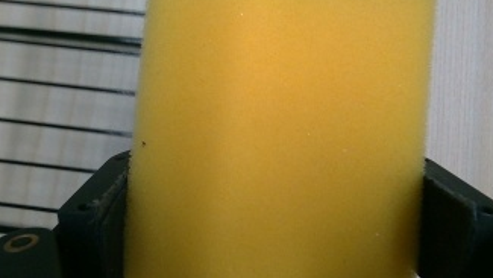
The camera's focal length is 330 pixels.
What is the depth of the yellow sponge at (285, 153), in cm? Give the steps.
Physical size ≈ 6.6 cm
Opposite edges: (133, 142), (422, 163)
Size in pixels = √((422 − 133)² + (163 − 142)²) = 290 px
Depth = focal length × physical size ÷ size in pixels = 330 × 6.6 ÷ 290 = 7.5 cm
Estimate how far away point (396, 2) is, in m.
0.072
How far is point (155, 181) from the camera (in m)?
0.072
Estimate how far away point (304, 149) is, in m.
0.071
